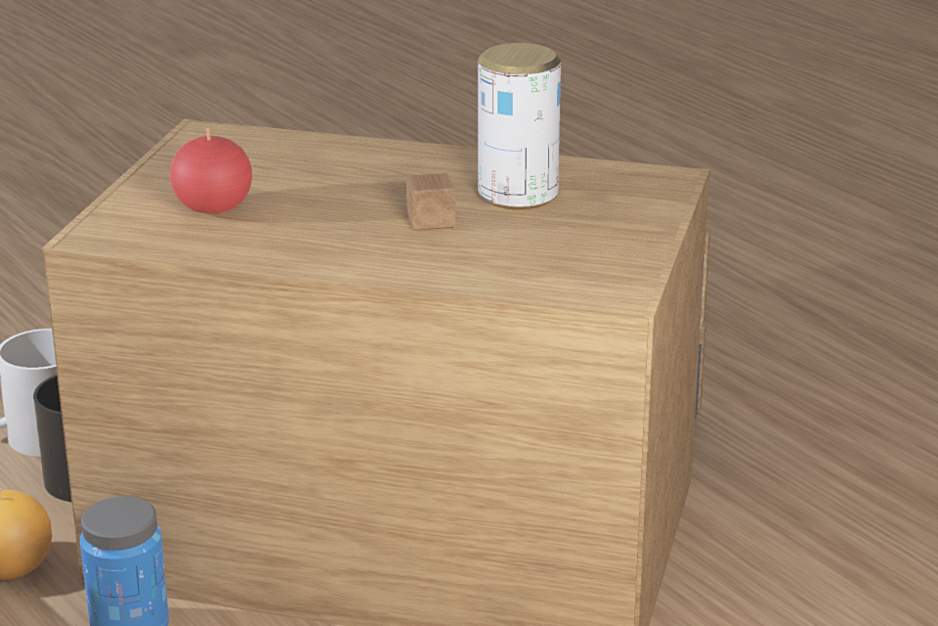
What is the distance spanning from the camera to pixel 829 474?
1.751 m

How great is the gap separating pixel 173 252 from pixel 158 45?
147.4 cm

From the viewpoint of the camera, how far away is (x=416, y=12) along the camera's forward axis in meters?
3.002

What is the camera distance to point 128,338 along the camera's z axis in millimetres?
1471

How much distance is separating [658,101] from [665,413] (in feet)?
3.987

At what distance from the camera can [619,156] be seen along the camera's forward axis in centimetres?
245.3

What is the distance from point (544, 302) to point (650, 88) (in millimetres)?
1365

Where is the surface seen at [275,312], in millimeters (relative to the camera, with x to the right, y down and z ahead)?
(-148, 0, 1425)

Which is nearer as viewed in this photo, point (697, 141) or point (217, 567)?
point (217, 567)

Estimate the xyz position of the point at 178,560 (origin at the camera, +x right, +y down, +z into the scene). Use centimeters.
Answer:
(-24.2, 20.6, 155.7)

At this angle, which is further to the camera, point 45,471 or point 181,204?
point 45,471

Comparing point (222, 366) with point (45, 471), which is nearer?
point (222, 366)

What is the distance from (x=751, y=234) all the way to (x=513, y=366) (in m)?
0.905

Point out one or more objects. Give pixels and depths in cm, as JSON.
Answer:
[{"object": "jar", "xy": [123, 563], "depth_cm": 147.2}, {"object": "can", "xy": [518, 125], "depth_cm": 148.5}]

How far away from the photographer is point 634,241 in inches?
57.78

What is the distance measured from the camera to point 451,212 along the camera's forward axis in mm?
1483

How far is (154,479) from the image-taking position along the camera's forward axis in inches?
60.08

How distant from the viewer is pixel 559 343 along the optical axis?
54.11 inches
